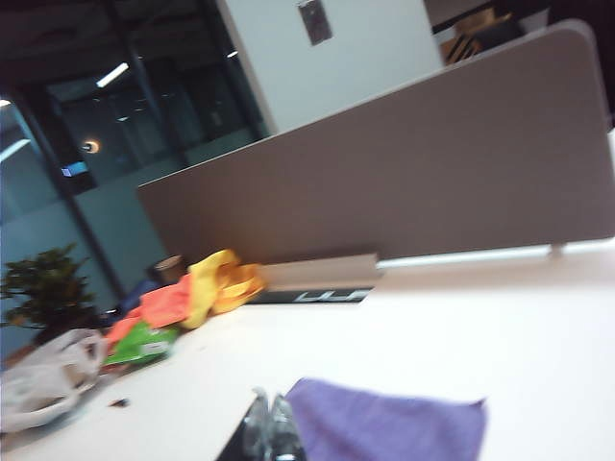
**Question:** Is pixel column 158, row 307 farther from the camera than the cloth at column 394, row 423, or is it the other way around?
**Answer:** Pixel column 158, row 307.

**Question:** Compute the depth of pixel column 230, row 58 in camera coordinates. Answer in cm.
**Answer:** 446.4 cm.

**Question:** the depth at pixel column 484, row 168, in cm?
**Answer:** 71.1 cm.

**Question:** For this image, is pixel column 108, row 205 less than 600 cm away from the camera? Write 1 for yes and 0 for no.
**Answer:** 1

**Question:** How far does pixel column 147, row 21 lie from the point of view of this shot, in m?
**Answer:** 4.334 m.

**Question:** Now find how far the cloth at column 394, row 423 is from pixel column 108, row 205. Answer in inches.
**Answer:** 153.4 in.

